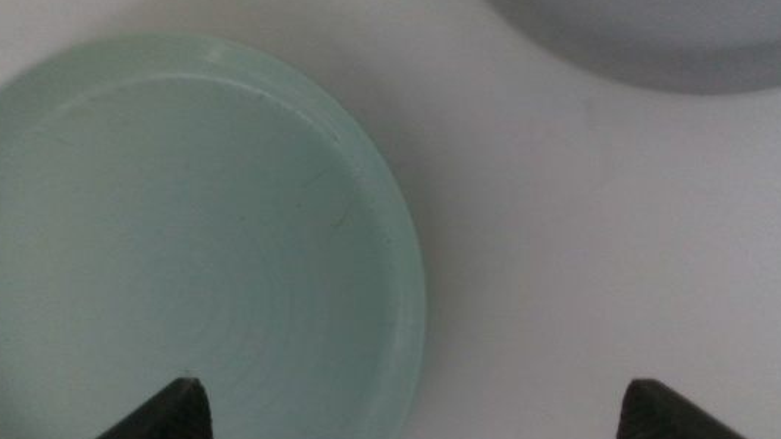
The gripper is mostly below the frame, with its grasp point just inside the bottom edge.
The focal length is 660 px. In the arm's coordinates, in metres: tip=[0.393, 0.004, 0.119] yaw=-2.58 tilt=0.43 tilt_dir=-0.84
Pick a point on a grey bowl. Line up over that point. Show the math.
Grey bowl: at (671, 34)
Going straight down, the gripper lands at: (418, 375)
Error right in the image ≈ 0.087 m
Error up in the image ≈ 0.118 m
Image right, in the arm's axes = (cos(yaw), sin(yaw)) = (cos(-2.58), sin(-2.58)) = (-0.846, -0.533)
Image up, in the arm's axes = (-sin(yaw), cos(yaw)) = (0.533, -0.846)
Move = error right × image right + error up × image up = 0.087 × (-0.846, -0.533) + 0.118 × (0.533, -0.846) = (-0.011, -0.146) m
Goal = tip + move = (0.393, 0.004) + (-0.011, -0.146) = (0.382, -0.142) m
Length of the move = √((-0.011)² + (-0.146)²) = 0.146 m
Lined up before the move (within 0.02 m)? 0.146 ≥ 0.02, so no
